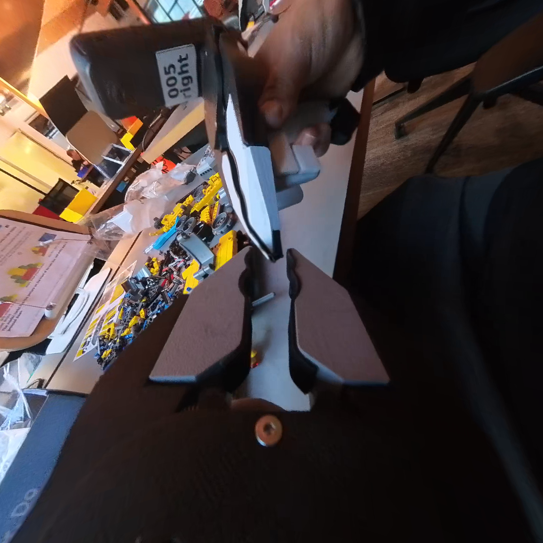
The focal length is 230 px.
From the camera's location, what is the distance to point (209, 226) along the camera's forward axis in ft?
1.162

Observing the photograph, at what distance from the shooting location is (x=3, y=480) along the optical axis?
0.705 ft

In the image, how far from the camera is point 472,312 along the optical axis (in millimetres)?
185

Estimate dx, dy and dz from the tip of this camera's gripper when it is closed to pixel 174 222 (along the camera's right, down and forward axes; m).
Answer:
(-0.192, -0.081, 0.298)

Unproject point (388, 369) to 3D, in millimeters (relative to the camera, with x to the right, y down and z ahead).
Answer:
(34, 28, 66)

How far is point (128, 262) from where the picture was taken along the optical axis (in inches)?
21.79

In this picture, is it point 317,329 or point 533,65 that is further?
point 533,65

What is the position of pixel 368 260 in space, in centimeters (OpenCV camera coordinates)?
(11.8, -1.3, 27.6)

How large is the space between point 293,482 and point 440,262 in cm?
24.0

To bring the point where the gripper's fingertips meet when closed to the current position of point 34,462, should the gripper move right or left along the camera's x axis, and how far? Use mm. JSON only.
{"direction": "left", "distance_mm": 243}

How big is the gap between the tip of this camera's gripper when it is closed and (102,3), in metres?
7.837

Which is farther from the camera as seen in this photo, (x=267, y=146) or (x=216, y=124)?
(x=216, y=124)

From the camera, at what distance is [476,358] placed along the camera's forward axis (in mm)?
168

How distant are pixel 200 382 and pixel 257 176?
0.374ft

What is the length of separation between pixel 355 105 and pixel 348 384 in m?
0.336

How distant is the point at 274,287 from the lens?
0.715 ft

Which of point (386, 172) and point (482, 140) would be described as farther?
point (386, 172)

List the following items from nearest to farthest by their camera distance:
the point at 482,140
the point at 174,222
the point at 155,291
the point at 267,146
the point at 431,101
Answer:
the point at 267,146 < the point at 155,291 < the point at 174,222 < the point at 482,140 < the point at 431,101

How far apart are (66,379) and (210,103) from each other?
52.3 cm

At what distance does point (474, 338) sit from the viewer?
174 mm

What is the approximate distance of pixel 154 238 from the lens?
0.526 metres

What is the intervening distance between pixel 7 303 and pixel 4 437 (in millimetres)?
263

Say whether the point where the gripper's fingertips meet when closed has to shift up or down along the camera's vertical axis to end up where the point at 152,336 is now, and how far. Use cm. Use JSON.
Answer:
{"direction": "down", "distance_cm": 3.7}

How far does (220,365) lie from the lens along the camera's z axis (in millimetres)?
67

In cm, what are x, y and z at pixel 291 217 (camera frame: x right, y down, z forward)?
(2.3, -6.1, 25.6)

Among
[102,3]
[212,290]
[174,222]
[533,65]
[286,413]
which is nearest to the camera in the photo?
[286,413]

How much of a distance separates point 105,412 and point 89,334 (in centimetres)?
53.4
